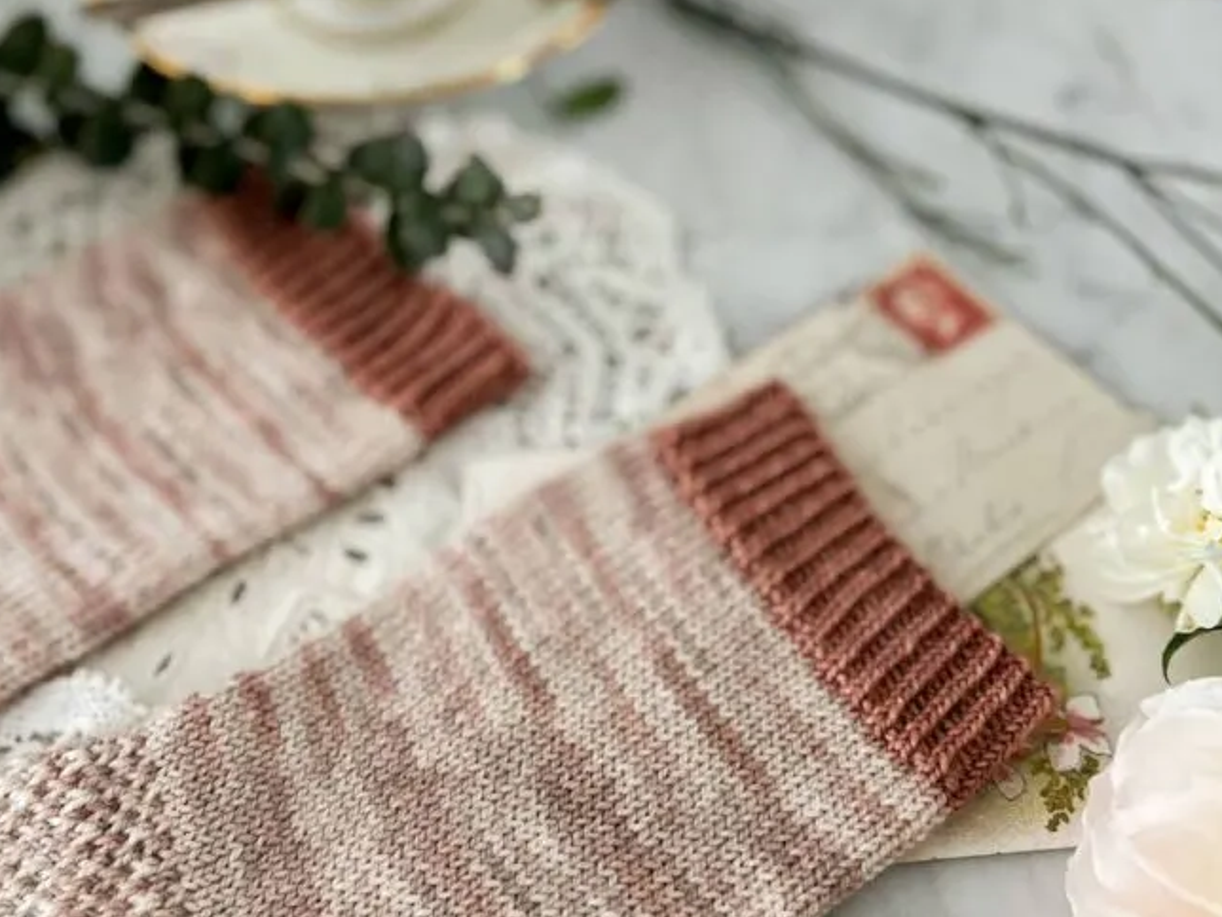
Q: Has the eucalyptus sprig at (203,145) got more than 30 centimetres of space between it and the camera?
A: yes
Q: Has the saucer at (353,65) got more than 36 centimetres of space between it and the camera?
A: yes
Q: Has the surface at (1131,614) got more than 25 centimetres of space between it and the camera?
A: yes
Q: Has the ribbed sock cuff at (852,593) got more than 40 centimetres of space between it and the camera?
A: yes
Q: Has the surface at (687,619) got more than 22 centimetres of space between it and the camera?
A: yes
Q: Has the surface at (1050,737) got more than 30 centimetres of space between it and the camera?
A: yes
